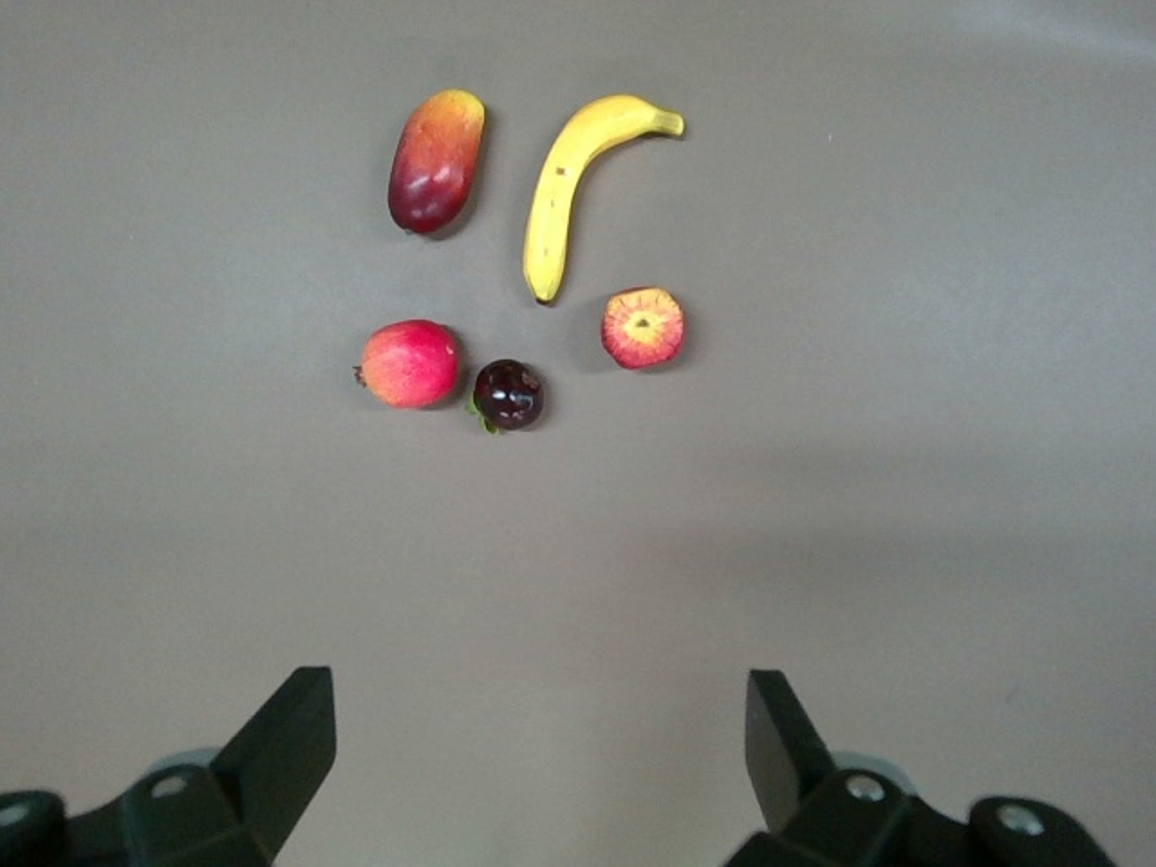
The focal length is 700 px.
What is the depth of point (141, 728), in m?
0.684
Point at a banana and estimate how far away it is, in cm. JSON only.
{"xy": [607, 121], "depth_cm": 57.2}
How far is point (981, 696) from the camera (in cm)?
64.2
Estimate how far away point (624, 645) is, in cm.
65.2
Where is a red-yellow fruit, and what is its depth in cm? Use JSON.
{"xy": [436, 161], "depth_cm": 56.2}
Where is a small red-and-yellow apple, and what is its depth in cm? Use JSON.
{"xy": [643, 316], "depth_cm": 56.0}
